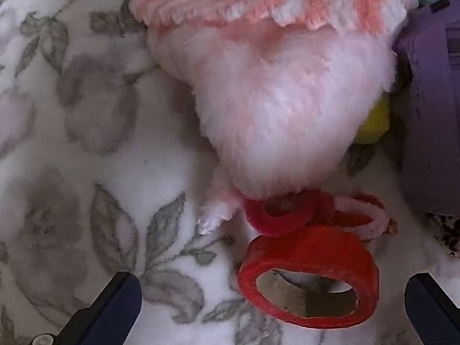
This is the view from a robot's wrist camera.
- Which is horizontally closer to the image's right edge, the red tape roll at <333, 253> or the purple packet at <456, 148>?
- The purple packet
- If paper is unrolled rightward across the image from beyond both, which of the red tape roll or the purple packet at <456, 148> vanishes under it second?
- The purple packet
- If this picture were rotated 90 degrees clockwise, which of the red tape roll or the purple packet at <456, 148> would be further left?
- The red tape roll
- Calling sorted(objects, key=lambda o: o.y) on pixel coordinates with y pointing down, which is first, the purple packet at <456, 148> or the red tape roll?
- The purple packet
